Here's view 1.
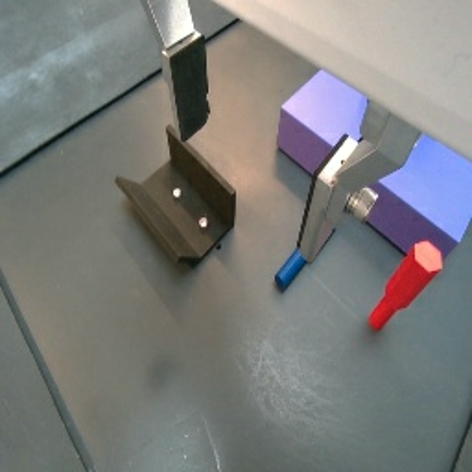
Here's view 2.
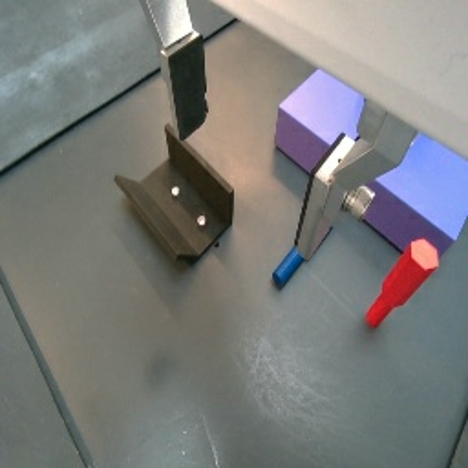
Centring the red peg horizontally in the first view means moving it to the left.
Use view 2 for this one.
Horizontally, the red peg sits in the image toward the right.
